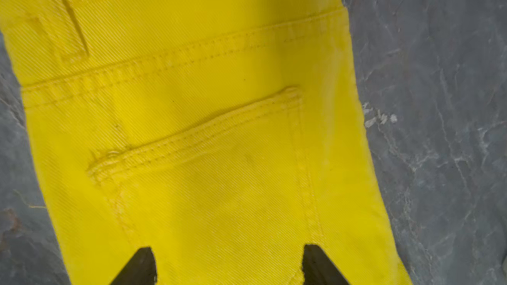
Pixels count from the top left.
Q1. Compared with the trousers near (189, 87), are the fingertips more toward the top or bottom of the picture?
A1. bottom

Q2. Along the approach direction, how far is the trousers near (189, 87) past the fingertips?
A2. 8 centimeters

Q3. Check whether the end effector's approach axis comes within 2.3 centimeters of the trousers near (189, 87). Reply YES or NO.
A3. NO

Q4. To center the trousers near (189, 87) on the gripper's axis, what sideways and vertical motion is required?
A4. left 2 centimeters and up 3 centimeters

